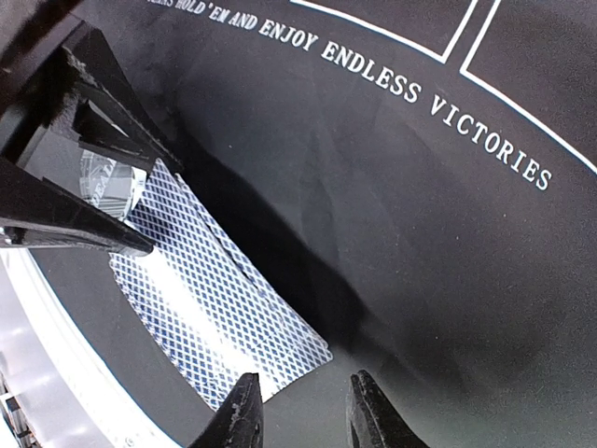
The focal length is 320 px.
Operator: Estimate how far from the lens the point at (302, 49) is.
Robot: About 0.115 m.
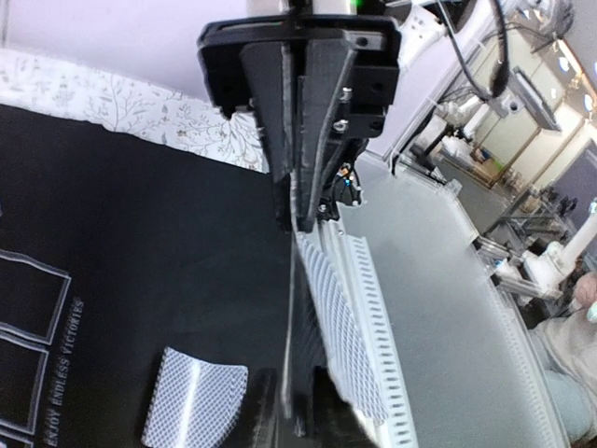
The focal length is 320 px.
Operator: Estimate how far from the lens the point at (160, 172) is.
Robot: About 0.392 m.
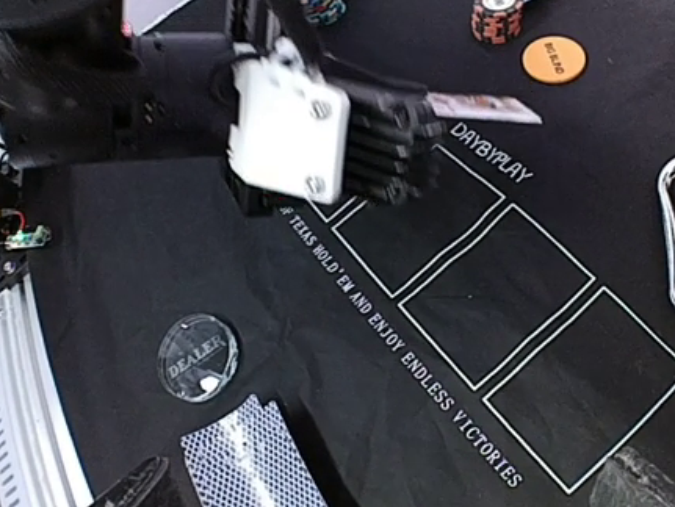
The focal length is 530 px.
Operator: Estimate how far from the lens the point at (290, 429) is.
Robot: About 0.305 m.
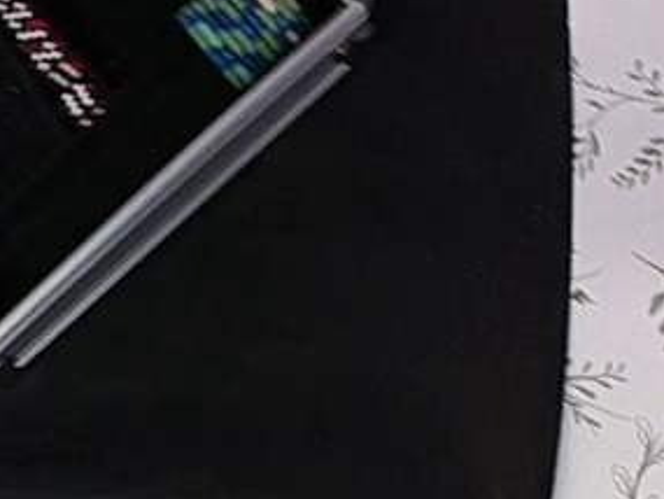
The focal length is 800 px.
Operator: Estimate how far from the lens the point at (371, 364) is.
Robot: About 0.262 m.
